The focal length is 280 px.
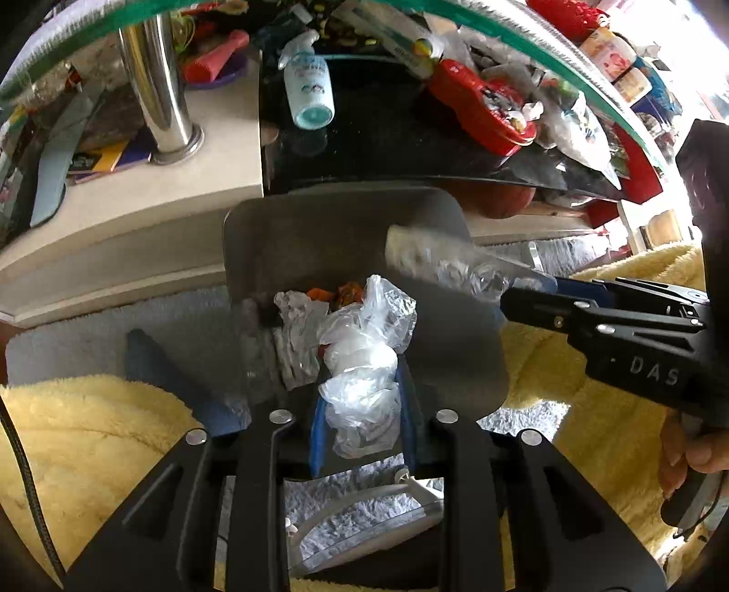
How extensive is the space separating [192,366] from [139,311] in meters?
0.123

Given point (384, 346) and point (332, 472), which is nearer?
point (384, 346)

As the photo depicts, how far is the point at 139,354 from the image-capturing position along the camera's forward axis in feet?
1.000

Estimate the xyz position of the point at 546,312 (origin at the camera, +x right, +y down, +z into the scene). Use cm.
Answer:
(8.5, 0.9, 11.2)

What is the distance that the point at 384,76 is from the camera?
275 millimetres

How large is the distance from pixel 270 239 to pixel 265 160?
8.4 cm

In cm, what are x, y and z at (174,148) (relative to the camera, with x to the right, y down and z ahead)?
(-15.6, -11.8, 16.7)

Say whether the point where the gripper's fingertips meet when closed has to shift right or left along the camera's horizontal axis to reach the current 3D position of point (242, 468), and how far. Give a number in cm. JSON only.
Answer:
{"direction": "left", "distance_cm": 2.9}

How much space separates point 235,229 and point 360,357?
0.419ft

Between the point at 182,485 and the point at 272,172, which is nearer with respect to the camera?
the point at 182,485

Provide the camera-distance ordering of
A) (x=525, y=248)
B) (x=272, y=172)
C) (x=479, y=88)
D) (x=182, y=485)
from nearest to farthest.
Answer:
(x=182, y=485)
(x=272, y=172)
(x=479, y=88)
(x=525, y=248)

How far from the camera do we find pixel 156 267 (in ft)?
0.864

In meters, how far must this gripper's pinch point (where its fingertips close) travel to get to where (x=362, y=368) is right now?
0.034

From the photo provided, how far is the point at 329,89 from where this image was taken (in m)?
0.203

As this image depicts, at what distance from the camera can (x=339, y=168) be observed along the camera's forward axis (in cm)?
22.3

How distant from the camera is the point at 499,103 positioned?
0.855 feet

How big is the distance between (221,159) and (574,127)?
46.7 centimetres

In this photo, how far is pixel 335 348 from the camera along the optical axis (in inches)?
4.13

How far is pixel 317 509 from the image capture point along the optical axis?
323 mm

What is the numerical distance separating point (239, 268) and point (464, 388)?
17.5 cm

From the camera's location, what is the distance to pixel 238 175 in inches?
7.40

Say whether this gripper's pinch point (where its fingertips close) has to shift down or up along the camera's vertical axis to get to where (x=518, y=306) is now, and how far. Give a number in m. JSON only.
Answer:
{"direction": "up", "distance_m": 0.028}

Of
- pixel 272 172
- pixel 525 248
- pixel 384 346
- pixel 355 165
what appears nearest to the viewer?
pixel 384 346

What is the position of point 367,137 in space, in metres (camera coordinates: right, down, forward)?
(0.002, -0.149, 0.240)

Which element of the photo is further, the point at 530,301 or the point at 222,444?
the point at 530,301

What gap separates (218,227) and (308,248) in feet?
0.360

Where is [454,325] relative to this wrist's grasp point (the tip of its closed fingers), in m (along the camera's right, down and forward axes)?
(0.065, -0.011, 0.067)
